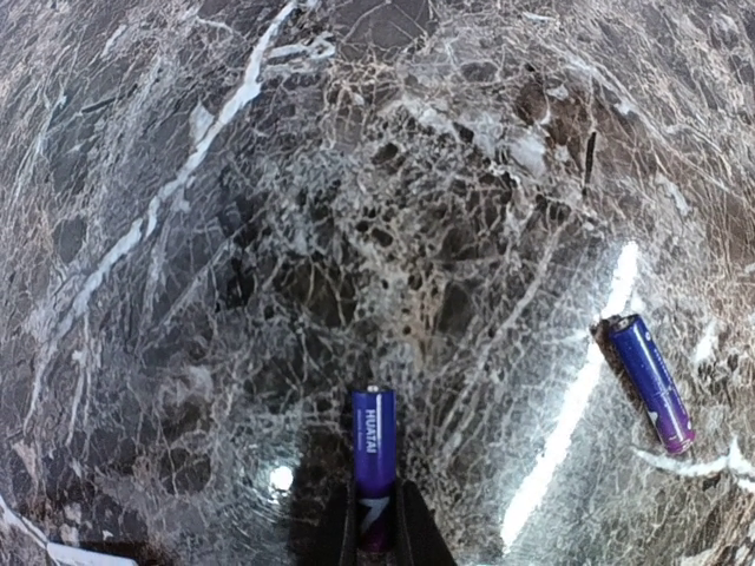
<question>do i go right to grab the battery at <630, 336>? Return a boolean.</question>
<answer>true</answer>
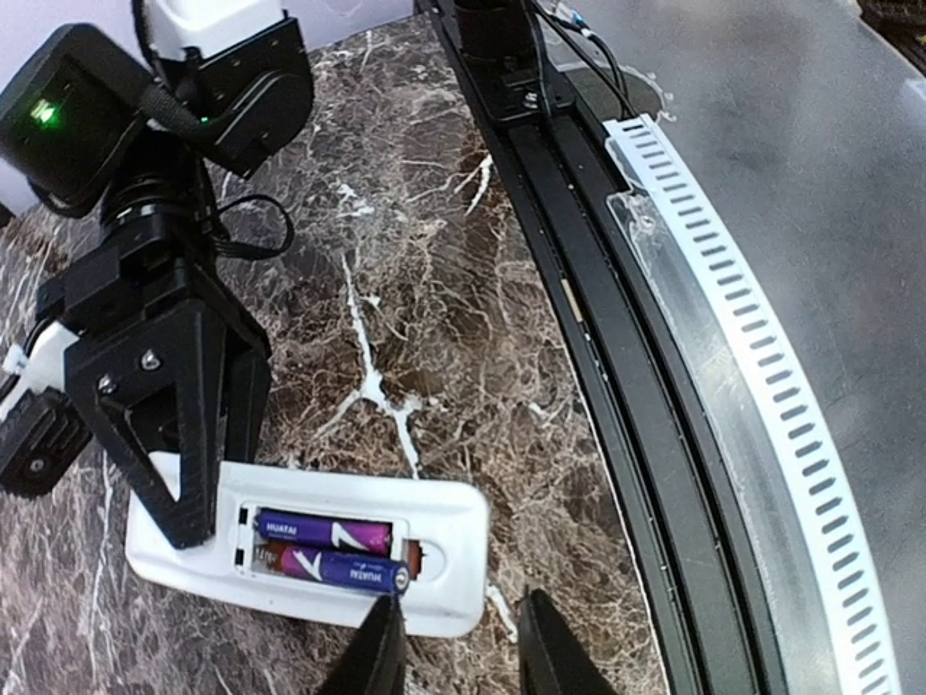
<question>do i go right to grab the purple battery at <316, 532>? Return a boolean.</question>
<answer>false</answer>
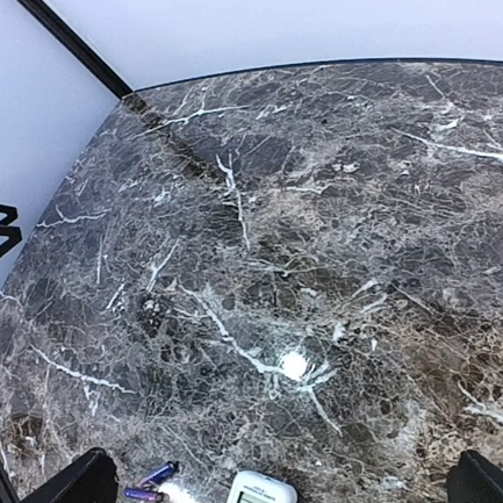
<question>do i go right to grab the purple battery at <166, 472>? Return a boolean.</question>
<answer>false</answer>
